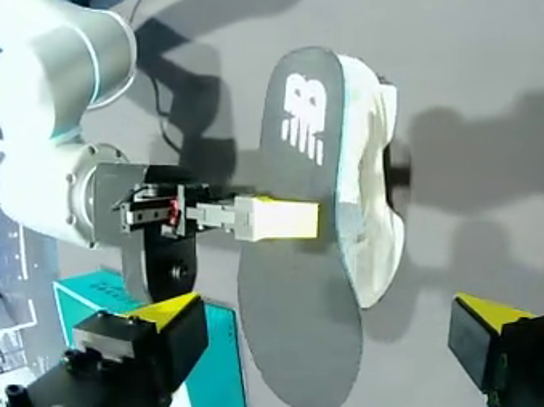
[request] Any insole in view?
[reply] yes
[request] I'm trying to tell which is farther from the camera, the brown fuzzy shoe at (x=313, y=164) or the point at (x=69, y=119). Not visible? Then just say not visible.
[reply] not visible
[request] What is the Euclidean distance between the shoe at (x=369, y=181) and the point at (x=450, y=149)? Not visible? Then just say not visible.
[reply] 132 mm
